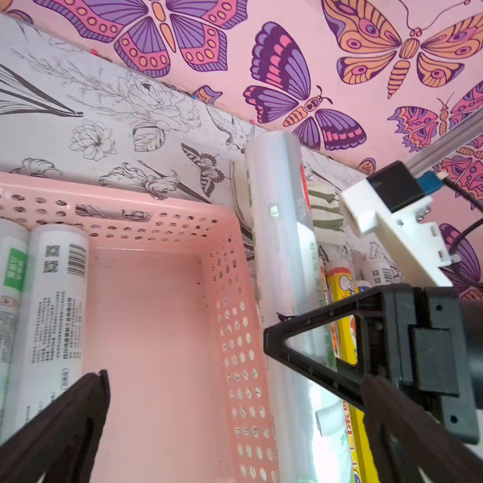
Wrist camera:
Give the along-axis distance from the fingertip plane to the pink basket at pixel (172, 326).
6.3 in
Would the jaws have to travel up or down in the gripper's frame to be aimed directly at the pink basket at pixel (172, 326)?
down
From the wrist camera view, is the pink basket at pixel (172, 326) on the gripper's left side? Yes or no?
yes
